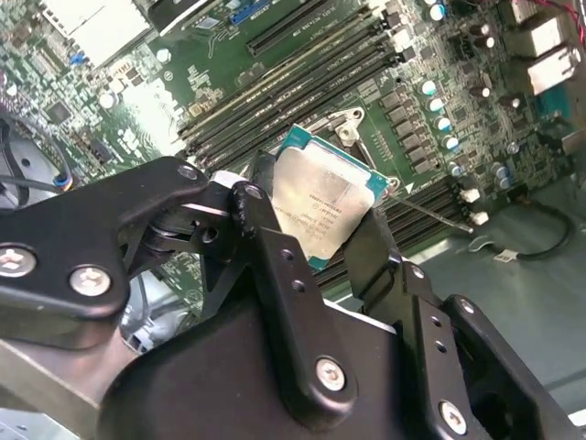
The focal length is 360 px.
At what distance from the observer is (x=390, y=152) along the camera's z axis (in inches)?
9.81

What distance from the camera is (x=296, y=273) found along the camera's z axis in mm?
82

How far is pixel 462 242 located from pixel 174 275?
0.225 metres

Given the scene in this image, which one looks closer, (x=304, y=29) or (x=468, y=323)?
(x=468, y=323)

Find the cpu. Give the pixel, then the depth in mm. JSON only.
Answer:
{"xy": [325, 206], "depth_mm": 143}

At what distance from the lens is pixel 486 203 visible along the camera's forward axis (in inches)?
10.60

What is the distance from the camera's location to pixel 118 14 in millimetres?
201

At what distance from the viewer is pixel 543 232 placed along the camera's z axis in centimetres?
23.4

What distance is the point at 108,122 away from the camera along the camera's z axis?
0.235 m

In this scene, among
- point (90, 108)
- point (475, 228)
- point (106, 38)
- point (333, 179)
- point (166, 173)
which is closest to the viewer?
point (166, 173)

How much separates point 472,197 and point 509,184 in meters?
0.041

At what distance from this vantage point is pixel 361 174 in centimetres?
14.2

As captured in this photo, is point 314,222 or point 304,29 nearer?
point 314,222

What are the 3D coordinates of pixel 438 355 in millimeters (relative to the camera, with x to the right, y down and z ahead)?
(33, 31, 81)

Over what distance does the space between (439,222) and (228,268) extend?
21.6 centimetres

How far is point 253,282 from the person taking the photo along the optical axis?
0.088m

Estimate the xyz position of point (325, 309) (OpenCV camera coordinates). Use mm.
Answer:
(7, 19, 76)
